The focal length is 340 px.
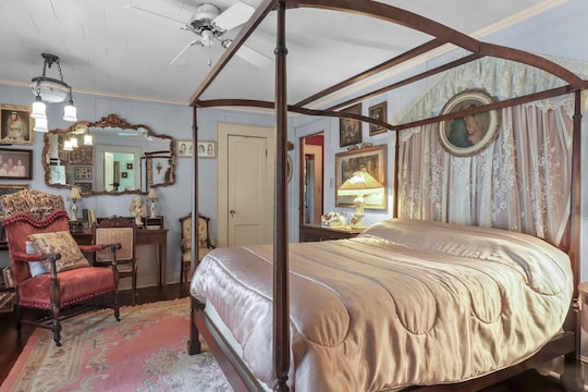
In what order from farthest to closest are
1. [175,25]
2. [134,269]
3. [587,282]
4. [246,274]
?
[134,269] > [175,25] > [587,282] > [246,274]

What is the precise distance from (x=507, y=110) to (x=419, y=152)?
31.8 inches

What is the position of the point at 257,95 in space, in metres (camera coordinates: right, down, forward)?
(-0.48, -1.29, 4.39)

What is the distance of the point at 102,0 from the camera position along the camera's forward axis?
226 centimetres

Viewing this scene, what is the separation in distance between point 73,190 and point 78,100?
43.8 inches

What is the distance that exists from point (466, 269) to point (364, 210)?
2175 millimetres

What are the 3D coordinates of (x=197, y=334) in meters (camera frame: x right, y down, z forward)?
(-0.72, 1.04, 2.46)

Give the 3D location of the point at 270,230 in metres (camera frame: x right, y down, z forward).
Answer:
(-0.38, 0.54, 5.28)

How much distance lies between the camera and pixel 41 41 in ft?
9.21

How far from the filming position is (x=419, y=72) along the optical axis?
338cm

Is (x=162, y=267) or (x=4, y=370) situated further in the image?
(x=162, y=267)

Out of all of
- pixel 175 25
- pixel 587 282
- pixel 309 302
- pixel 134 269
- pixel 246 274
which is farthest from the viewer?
pixel 134 269

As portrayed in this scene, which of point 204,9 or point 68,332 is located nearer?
point 204,9

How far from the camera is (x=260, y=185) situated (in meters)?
5.18

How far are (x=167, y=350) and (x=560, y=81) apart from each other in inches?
130

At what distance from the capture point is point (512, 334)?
5.63ft

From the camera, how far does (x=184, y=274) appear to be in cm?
452

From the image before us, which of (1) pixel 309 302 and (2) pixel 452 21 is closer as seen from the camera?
(1) pixel 309 302

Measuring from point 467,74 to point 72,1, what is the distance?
2.98 metres

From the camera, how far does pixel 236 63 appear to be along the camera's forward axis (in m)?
3.38

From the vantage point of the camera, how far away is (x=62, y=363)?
2.24 metres

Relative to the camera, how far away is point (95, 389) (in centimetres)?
194

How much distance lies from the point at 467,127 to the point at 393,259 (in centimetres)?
143
